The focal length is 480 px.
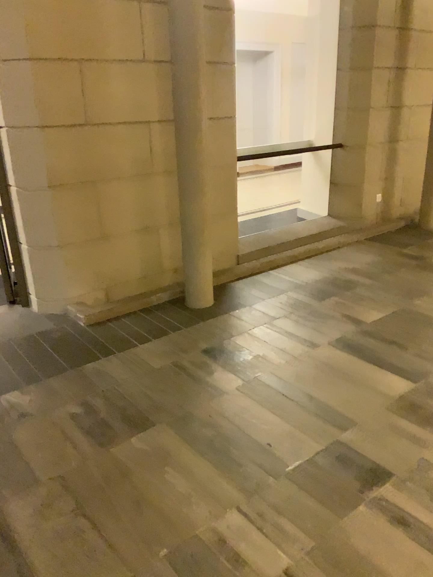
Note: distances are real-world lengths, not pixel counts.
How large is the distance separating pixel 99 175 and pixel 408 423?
8.36 feet

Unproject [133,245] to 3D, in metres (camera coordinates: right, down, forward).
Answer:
(-0.65, -0.29, 3.77)

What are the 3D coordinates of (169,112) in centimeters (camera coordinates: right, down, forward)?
(-36, -130, 367)

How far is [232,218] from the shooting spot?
4438mm

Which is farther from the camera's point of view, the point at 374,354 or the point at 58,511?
the point at 374,354

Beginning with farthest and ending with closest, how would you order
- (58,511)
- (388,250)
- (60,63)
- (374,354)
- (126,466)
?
1. (388,250)
2. (60,63)
3. (374,354)
4. (126,466)
5. (58,511)

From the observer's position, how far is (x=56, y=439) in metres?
2.19

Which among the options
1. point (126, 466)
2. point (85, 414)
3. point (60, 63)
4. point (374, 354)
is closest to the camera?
point (126, 466)

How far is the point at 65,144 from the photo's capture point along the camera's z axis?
3.22 meters

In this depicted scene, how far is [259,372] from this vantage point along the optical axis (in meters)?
2.71

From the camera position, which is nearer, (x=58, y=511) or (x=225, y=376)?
(x=58, y=511)

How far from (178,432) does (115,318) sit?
1422 mm

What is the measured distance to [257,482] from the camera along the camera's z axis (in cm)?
192

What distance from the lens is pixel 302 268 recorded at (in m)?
4.33

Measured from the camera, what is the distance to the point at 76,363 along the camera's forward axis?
9.34ft

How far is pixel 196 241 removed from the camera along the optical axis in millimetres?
3387

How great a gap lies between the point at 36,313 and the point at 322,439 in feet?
7.63

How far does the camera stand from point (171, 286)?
3.90m

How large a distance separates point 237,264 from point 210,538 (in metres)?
2.85

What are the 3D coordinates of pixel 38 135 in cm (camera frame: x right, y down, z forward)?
(-115, -95, 310)

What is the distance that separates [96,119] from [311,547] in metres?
2.87

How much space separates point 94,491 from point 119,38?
9.28 ft
